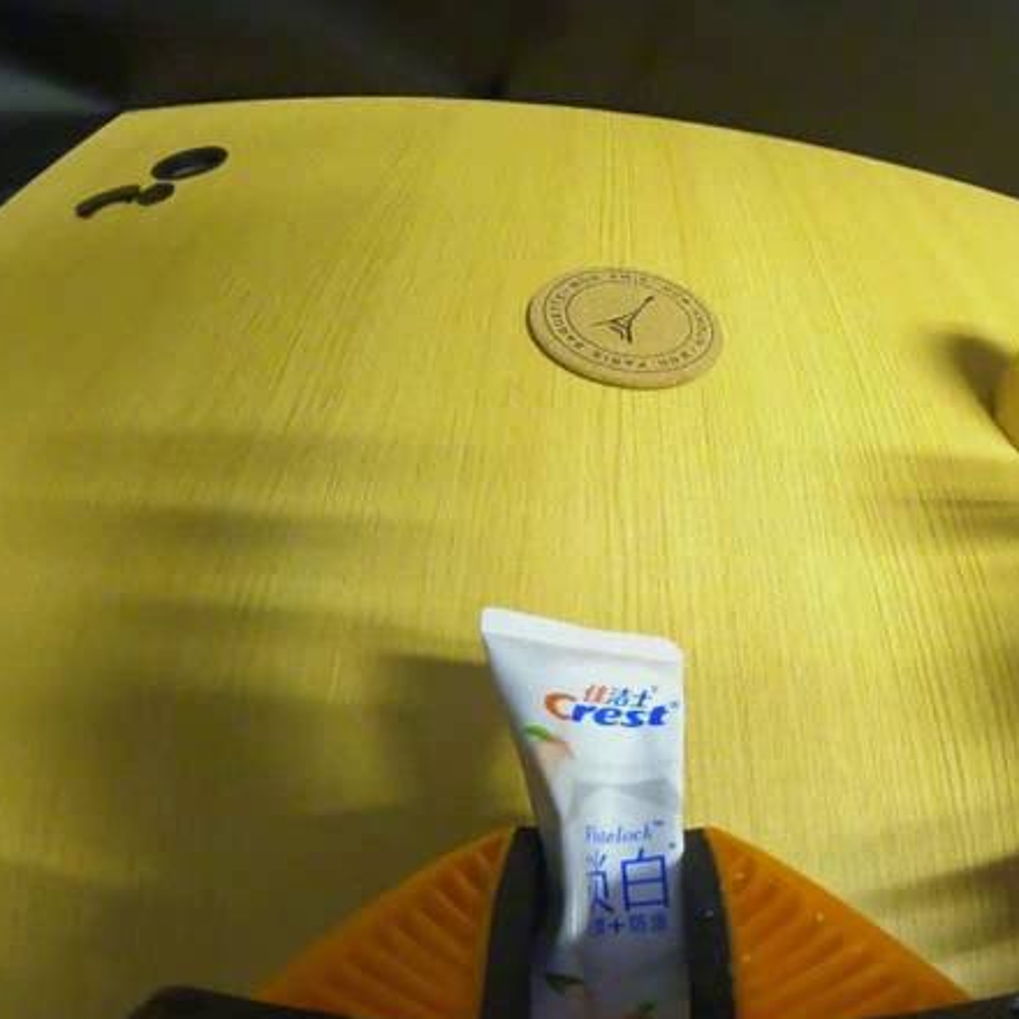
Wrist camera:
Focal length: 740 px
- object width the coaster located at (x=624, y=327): 9 centimeters
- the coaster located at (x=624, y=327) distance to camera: 34 centimeters
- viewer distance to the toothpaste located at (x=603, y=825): 12 centimeters
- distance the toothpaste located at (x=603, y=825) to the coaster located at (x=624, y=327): 27 centimeters
